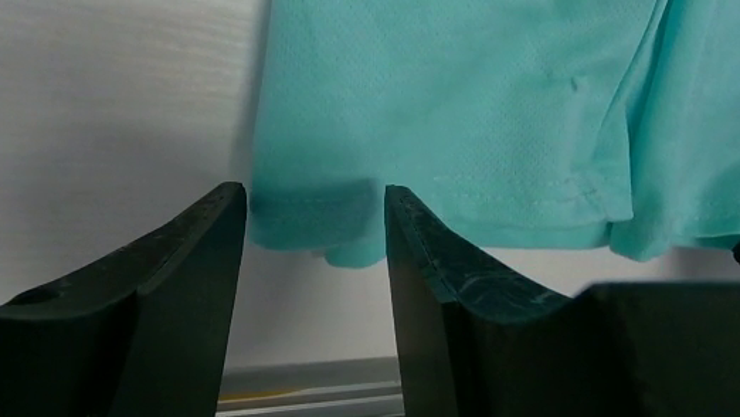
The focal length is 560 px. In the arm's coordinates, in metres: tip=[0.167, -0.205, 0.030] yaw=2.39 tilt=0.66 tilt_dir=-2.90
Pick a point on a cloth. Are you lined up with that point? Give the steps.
Cloth: pixel (533, 27)
Where the gripper would land if lowered straight down: (299, 183)
Error right in the picture ≈ 0.078 m
Error up in the picture ≈ 0.040 m
Picture right, in the arm's axes = (cos(yaw), sin(yaw)) = (cos(2.39), sin(2.39)) = (-0.731, 0.683)
Picture up, in the arm's axes = (-sin(yaw), cos(yaw)) = (-0.683, -0.731)
Move = error right * picture right + error up * picture up = 0.078 * (-0.731, 0.683) + 0.040 * (-0.683, -0.731) = (-0.084, 0.024) m
Goal = tip + move = (0.167, -0.205) + (-0.084, 0.024) = (0.083, -0.181) m
Length of the move = sqrt((-0.084)^2 + 0.024^2) = 0.087 m
Lined up (within 0.02 m)? 0.087 >= 0.02, so no
